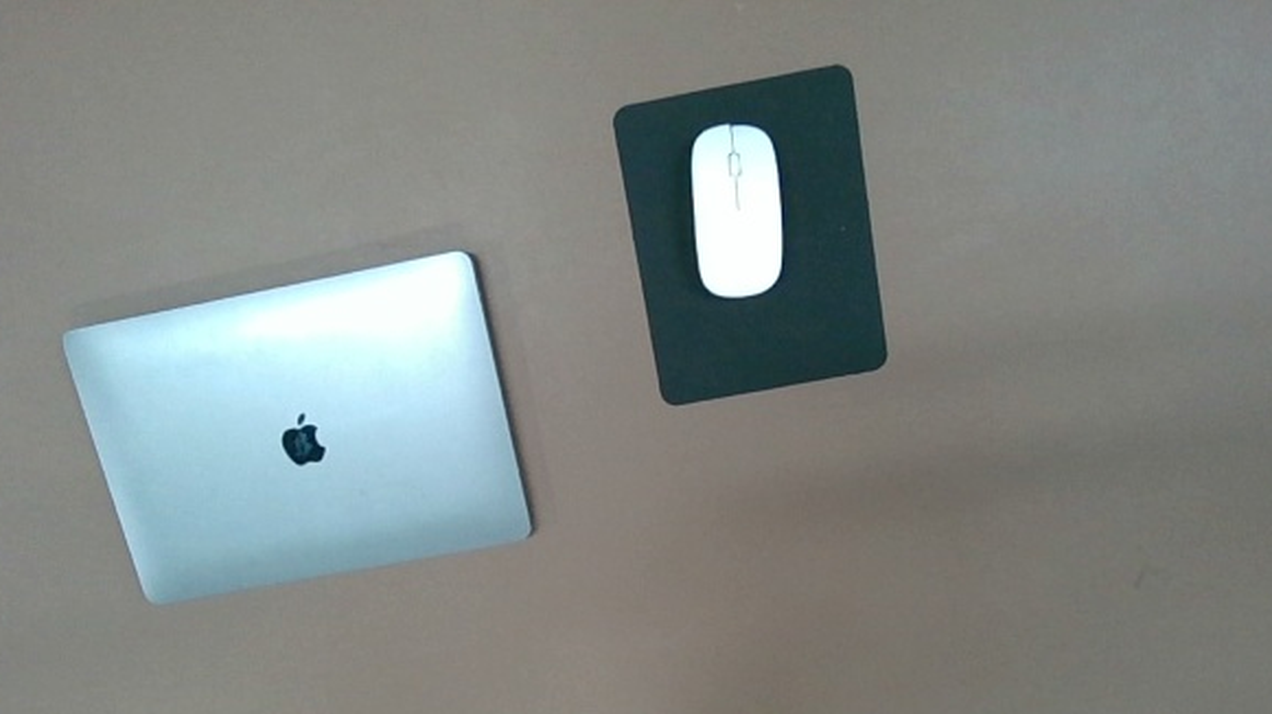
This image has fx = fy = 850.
Q: Can you estimate how wide the mouse at 736,211 actually is?
A: 5.7 centimeters
Q: Which is bigger in real life, the laptop at 309,430 or the mouse at 736,211?
A: the laptop
Q: Across, is the laptop at 309,430 bigger than 50 centimeters? (yes/no)
A: no
